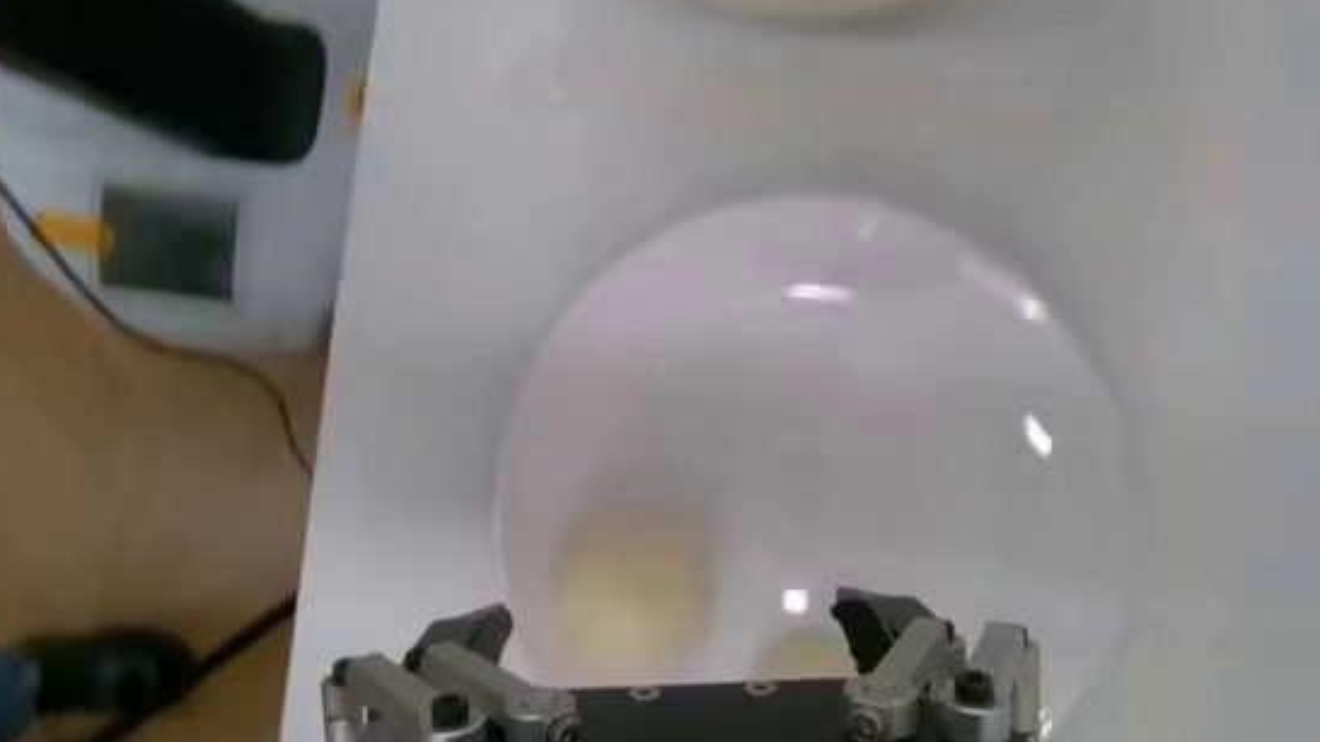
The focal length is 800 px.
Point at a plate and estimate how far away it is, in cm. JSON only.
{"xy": [893, 358], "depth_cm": 41.3}
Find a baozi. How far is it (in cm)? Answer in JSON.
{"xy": [632, 576], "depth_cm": 41.0}
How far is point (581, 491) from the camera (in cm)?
40.8
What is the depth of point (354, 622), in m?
0.409
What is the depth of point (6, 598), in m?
1.148
